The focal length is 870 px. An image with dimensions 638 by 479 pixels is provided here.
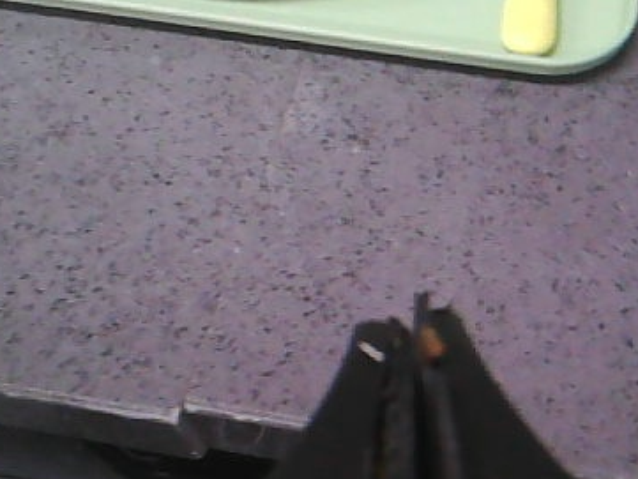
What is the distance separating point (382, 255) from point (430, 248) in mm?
17

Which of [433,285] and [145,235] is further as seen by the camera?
[145,235]

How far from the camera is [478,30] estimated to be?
1.147ft

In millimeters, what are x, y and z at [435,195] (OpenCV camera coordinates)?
(42, -16, 314)

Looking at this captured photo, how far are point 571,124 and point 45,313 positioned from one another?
7.88 inches

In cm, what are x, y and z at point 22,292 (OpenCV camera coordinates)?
(-10.1, 1.7, 31.4)

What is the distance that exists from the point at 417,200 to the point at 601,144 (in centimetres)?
7.3

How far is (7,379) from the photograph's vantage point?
0.976ft

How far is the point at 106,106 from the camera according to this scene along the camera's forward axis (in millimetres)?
352

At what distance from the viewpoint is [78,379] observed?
0.966ft

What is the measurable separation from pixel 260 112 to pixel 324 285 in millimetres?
82

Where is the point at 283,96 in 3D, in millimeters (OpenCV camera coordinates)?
(-14, -57, 346)

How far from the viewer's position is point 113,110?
1.153 ft

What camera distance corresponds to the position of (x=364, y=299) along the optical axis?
297 mm

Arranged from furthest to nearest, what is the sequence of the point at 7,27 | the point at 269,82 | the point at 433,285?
1. the point at 7,27
2. the point at 269,82
3. the point at 433,285

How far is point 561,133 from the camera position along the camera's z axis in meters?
0.32

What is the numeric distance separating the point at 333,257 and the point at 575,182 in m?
0.09

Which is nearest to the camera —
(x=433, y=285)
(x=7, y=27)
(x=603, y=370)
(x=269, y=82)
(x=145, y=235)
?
(x=603, y=370)

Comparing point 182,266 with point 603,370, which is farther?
point 182,266

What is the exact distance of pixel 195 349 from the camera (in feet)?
0.97

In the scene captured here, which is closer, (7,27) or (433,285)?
(433,285)

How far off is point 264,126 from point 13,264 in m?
0.10

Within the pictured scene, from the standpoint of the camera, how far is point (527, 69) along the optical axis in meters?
0.33
